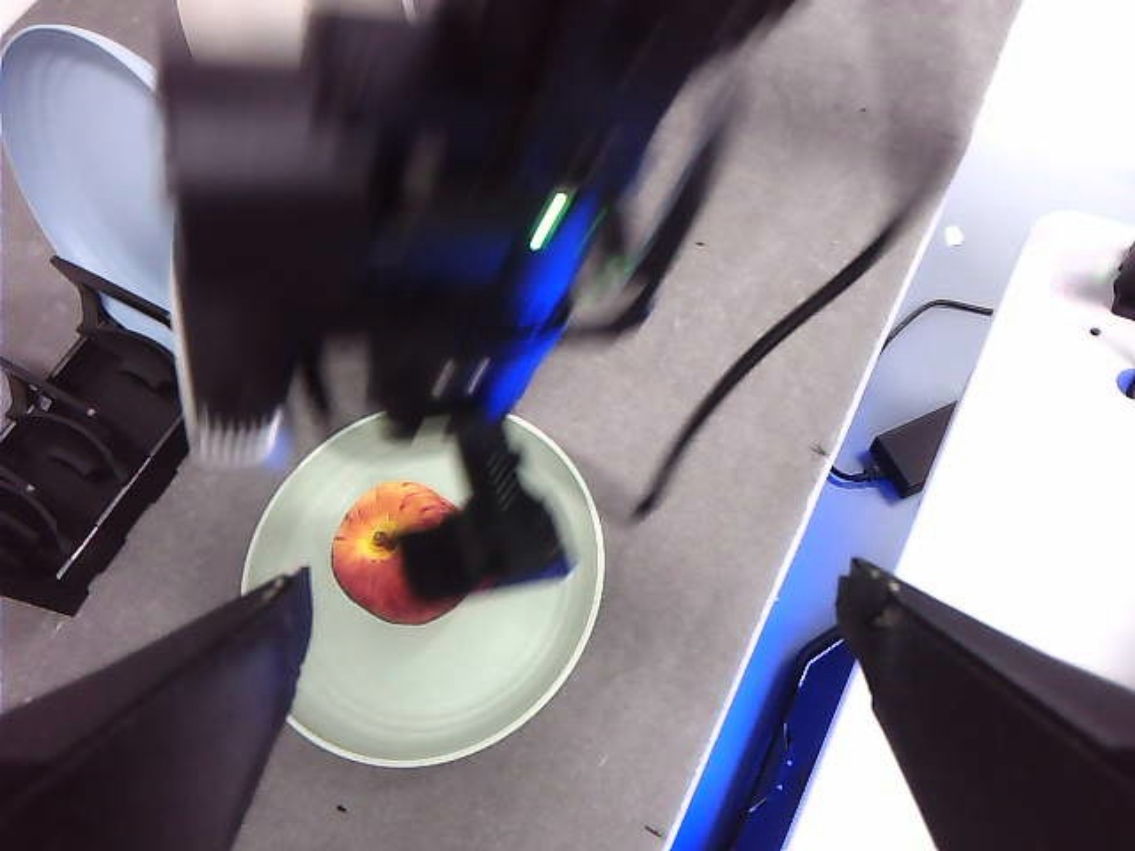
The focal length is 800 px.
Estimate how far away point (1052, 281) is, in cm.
47.8
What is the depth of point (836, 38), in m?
0.585
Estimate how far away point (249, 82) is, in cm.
15.7
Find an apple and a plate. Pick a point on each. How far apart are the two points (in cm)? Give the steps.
Apple: at (367, 568), depth ≈ 40.2 cm
Plate: at (392, 695), depth ≈ 43.4 cm
Offset in the image plane ≈ 7.4 cm
Depth offset = 43.4 - 40.2 = 3.2 cm
Distance = sqrt(offset in the image plane^2 + depth offset^2) = sqrt(7.4^2 + 3.2^2) = 8.1 cm
